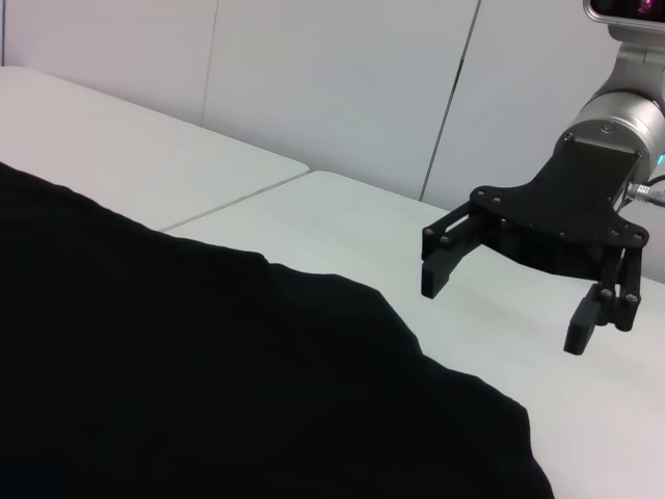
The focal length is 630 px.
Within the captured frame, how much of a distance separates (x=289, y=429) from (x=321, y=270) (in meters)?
0.251

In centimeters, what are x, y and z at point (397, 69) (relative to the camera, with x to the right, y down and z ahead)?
(10.2, -25.9, 89.7)

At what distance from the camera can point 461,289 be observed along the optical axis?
656 mm

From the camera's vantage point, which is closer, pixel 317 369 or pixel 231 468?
pixel 231 468

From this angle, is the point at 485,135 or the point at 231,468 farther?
the point at 485,135

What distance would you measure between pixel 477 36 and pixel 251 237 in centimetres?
43.2

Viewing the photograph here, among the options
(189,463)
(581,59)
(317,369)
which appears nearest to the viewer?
(189,463)

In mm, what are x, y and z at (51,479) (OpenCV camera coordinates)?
(-137, 114, 320)

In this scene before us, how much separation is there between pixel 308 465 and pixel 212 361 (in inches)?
4.41

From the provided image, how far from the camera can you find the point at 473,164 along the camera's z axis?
897 millimetres

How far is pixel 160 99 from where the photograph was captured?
1.046 meters

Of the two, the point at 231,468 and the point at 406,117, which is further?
the point at 406,117

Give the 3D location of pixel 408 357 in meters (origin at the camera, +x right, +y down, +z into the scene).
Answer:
(0.064, 0.081, 0.488)

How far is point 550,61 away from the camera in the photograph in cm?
82.5

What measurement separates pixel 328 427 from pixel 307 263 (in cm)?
25.5

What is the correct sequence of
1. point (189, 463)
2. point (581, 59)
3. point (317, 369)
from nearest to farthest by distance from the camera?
point (189, 463)
point (317, 369)
point (581, 59)

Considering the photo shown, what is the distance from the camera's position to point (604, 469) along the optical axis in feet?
1.425

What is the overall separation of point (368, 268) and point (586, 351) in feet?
0.722

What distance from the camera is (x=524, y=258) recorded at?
1.288 feet

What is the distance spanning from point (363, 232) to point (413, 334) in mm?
237

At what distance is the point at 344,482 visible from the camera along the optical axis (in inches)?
14.09

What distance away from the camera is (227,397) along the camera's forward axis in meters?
0.406

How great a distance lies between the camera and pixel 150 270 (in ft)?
1.755
